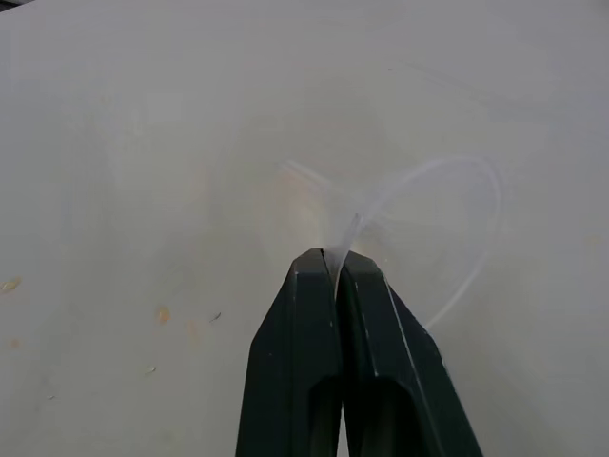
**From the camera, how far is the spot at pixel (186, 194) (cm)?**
16 centimetres or so.

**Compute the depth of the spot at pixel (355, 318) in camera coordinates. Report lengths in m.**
0.07 metres, roughly.

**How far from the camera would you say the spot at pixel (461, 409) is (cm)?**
Looks like 6 centimetres.

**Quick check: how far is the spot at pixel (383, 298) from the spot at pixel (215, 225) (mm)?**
Estimated: 92 millimetres.

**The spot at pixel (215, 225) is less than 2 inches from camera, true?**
no

